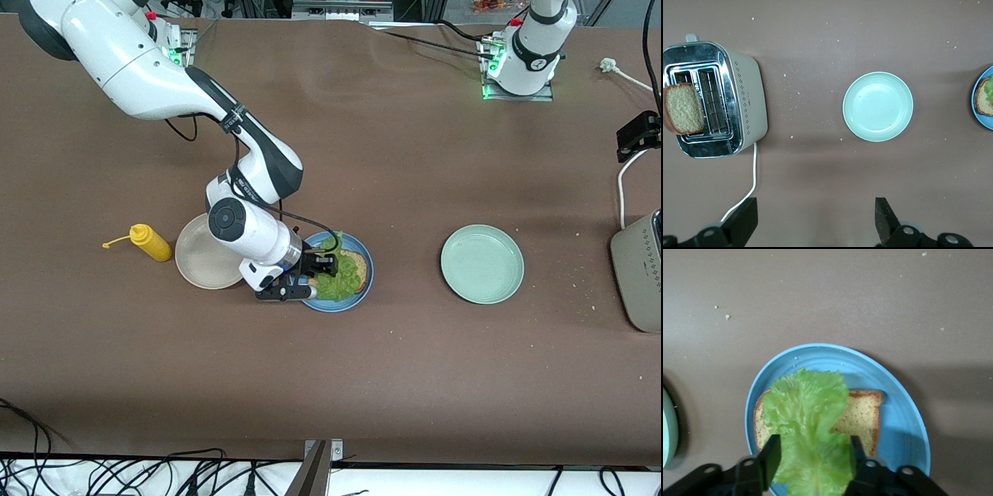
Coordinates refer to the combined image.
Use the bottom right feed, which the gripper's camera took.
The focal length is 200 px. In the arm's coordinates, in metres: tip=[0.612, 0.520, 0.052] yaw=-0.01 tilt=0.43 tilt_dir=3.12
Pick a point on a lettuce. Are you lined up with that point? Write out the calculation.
Lettuce: pixel (807, 413)
Going straight down, the gripper lands at: (825, 436)
Offset right in the image: about -0.016 m
Offset up in the image: about 0.020 m
Image right, in the arm's axes = (cos(yaw), sin(yaw)) = (cos(-0.01), sin(-0.01)) = (1.000, -0.010)
Image up, in the arm's axes = (-sin(yaw), cos(yaw)) = (0.010, 1.000)
Move = offset right * image right + offset up * image up = -0.016 * (1.000, -0.010) + 0.020 * (0.010, 1.000) = (-0.016, 0.020) m
Goal = tip + move = (0.612, 0.520) + (-0.016, 0.020) = (0.596, 0.540) m
Length of the move = sqrt((-0.016)^2 + 0.020^2) = 0.026 m
Lined up (within 0.02 m)? 0.026 >= 0.02, so no
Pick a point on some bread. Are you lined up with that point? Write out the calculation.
Bread: pixel (862, 413)
Going straight down, the gripper lands at: (825, 436)
Offset right in the image: about 0.030 m
Offset up in the image: about 0.020 m
Image right, in the arm's axes = (cos(yaw), sin(yaw)) = (cos(-0.01), sin(-0.01)) = (1.000, -0.010)
Image up, in the arm's axes = (-sin(yaw), cos(yaw)) = (0.010, 1.000)
Move = offset right * image right + offset up * image up = 0.030 * (1.000, -0.010) + 0.020 * (0.010, 1.000) = (0.030, 0.020) m
Goal = tip + move = (0.612, 0.520) + (0.030, 0.020) = (0.642, 0.540) m
Length of the move = sqrt(0.030^2 + 0.020^2) = 0.036 m
Lined up (within 0.02 m)? 0.036 >= 0.02, so no
